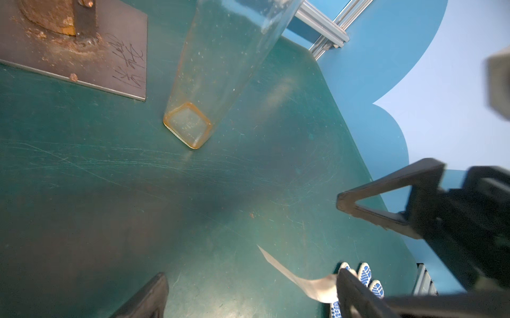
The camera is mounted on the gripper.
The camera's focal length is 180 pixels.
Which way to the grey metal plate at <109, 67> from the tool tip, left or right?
left
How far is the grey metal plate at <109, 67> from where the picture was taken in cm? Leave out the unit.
19.4
